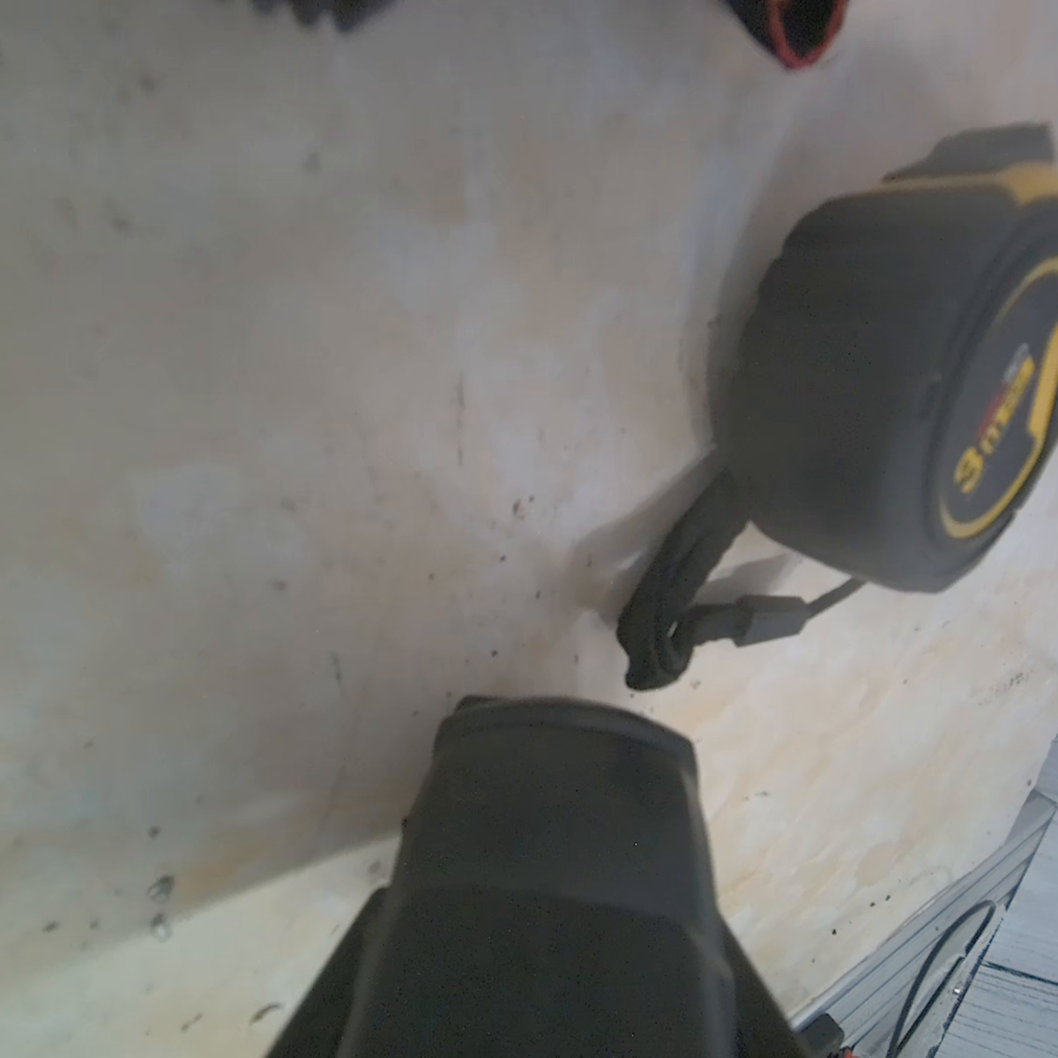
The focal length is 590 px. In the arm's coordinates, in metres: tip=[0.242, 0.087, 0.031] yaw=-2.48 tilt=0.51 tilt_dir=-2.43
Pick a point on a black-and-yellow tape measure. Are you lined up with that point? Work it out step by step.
Black-and-yellow tape measure: at (950, 292)
Going straight down, the gripper lands at: (486, 807)
Offset right in the picture ≈ 0.050 m
Offset up in the picture ≈ 0.084 m
Picture right, in the arm's axes = (cos(yaw), sin(yaw)) = (cos(-2.48), sin(-2.48)) = (-0.789, -0.614)
Picture up, in the arm's axes = (-sin(yaw), cos(yaw)) = (0.614, -0.789)
Move = offset right × picture right + offset up × picture up = 0.050 × (-0.789, -0.614) + 0.084 × (0.614, -0.789) = (0.012, -0.097) m
Goal = tip + move = (0.242, 0.087) + (0.012, -0.097) = (0.254, -0.010) m
Length of the move = √(0.012² + (-0.097)²) = 0.098 m
Lined up (within 0.02 m)? 0.098 ≥ 0.02, so no
